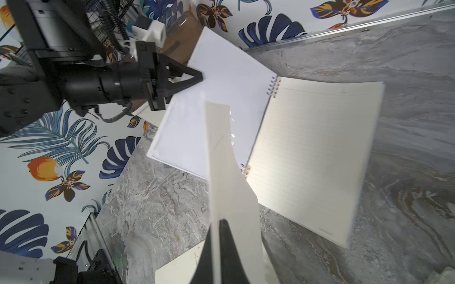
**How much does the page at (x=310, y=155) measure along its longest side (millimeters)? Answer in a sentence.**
That's around 269 millimeters.

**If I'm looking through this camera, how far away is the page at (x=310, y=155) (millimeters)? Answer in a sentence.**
The depth is 294 millimeters.

